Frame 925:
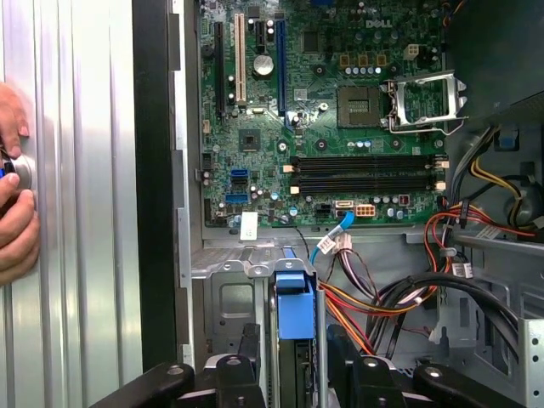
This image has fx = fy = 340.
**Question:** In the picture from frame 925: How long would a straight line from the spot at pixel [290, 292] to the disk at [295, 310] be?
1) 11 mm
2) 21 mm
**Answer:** 1)

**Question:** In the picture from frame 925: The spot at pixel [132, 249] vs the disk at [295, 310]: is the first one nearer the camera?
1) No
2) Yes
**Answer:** 1)

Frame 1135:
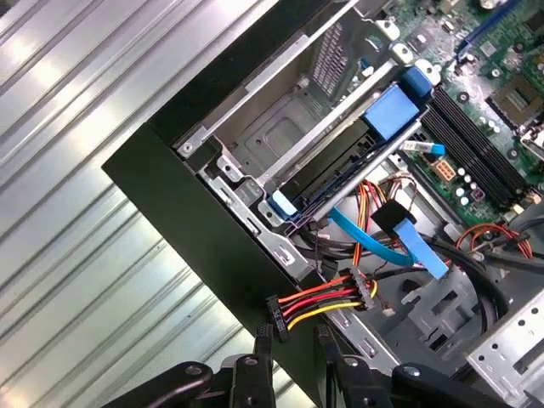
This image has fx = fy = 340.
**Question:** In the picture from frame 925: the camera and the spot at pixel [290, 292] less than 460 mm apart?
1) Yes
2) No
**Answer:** 1)

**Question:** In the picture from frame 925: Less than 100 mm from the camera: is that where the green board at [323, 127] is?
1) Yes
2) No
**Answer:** 2)

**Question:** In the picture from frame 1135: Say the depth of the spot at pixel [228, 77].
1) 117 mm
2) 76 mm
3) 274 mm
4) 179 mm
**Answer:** 4)

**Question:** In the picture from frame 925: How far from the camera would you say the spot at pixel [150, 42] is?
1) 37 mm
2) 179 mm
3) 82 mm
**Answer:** 2)

